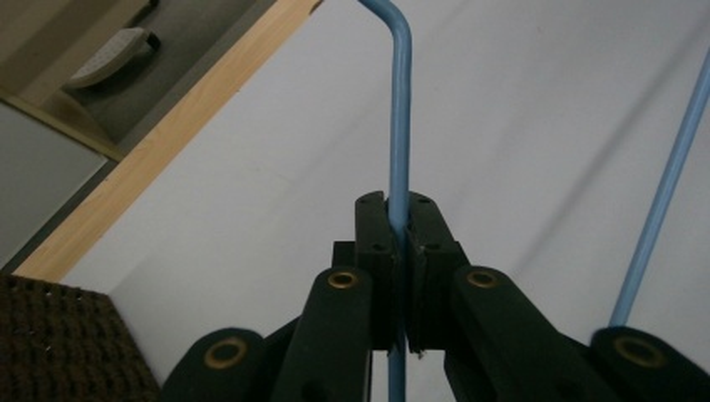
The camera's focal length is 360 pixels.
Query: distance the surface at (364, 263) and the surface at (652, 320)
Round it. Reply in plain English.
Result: It's about 20 centimeters.
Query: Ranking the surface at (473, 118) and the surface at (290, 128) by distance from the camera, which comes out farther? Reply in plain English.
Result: The surface at (290, 128) is further.
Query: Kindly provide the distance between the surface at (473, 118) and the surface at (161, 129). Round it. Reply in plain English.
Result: approx 35 centimeters
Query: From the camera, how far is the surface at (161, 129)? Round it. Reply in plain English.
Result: 42 centimeters or so.
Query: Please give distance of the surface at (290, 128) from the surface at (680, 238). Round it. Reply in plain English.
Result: Close to 29 centimeters.
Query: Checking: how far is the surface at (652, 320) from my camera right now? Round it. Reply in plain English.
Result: 19 centimeters or so.
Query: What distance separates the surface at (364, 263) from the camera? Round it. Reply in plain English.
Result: About 8 centimeters.
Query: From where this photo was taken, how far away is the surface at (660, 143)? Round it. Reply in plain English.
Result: 23 centimeters from the camera.
